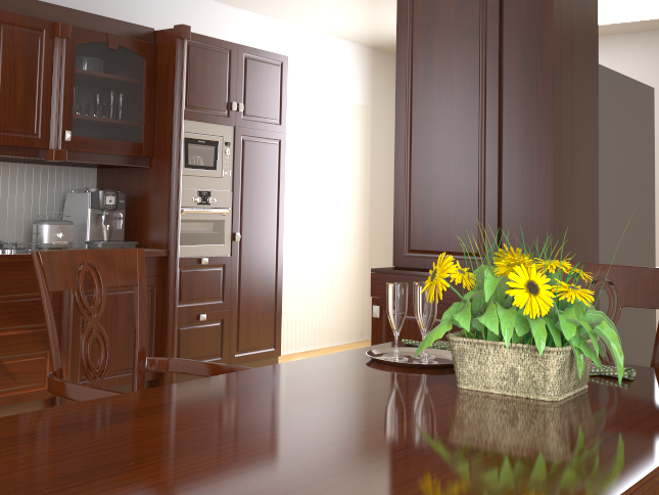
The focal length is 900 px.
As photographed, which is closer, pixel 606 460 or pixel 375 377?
pixel 606 460

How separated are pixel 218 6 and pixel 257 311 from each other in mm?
2077

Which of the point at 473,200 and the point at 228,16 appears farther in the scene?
the point at 228,16

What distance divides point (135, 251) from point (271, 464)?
4.02ft

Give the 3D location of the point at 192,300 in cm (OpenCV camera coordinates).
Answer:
(-76, 29, 507)

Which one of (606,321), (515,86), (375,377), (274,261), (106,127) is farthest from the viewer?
(274,261)

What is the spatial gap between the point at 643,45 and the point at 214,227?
368cm

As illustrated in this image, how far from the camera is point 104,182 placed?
5131 mm

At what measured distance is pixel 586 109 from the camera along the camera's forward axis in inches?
159

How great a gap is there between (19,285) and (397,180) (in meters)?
1.79

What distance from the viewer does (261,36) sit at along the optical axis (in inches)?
250

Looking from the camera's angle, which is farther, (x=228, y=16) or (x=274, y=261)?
(x=228, y=16)

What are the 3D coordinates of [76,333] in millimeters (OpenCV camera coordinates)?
(-1227, 417, 4387)

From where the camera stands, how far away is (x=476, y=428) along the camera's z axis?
1.26m

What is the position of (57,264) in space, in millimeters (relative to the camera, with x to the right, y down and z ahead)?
(-599, 38, 1977)

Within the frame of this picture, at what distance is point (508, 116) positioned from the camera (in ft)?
12.5

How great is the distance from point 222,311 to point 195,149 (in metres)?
0.95

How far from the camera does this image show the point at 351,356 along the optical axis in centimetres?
183

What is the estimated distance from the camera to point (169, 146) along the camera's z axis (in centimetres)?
484

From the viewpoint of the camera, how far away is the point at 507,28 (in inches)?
150

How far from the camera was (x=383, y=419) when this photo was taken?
129 cm

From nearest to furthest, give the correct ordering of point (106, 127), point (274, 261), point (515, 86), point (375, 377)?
point (375, 377) → point (515, 86) → point (106, 127) → point (274, 261)

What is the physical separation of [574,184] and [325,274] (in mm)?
3428
